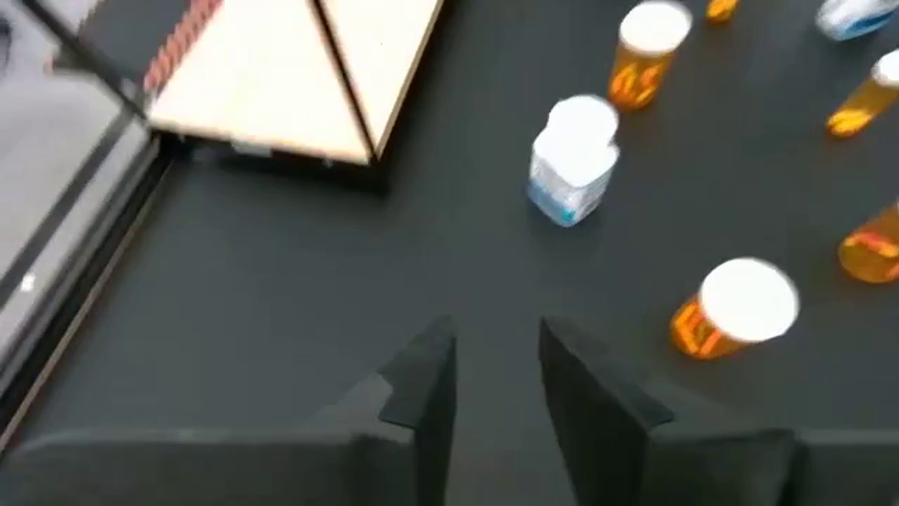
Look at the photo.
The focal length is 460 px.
Q: Starting from the centre of the picture, which direction leads away from the white cap at (747, 293), left or right?
A: left
Q: Would nudging the camera rightward bring the white cap at (747, 293) closer to the middle of the view?
A: yes
